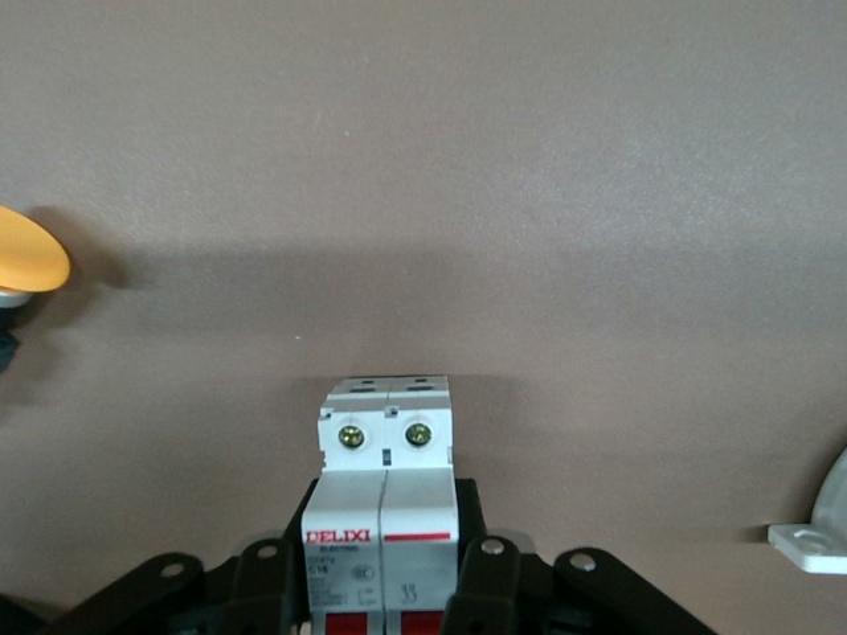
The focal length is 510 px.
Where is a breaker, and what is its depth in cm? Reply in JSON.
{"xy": [380, 515], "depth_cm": 12.1}
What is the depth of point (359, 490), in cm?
13.1
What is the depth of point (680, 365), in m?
0.167
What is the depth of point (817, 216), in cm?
15.9
